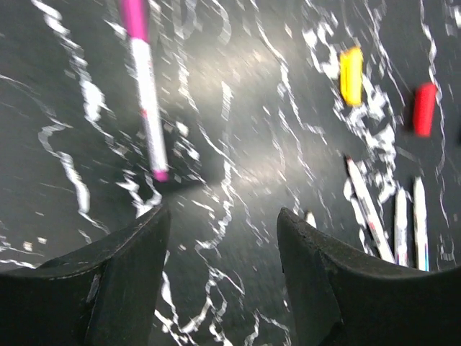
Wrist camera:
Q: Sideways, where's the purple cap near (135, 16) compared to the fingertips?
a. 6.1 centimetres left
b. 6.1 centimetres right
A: a
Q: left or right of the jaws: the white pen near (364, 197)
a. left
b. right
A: b
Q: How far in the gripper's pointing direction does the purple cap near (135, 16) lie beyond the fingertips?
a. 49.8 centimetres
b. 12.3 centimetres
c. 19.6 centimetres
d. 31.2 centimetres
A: b
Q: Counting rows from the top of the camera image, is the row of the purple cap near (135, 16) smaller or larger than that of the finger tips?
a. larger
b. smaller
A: b
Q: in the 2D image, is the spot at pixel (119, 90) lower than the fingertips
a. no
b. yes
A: a
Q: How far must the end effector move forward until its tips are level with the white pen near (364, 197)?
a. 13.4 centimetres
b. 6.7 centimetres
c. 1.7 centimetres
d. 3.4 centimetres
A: b
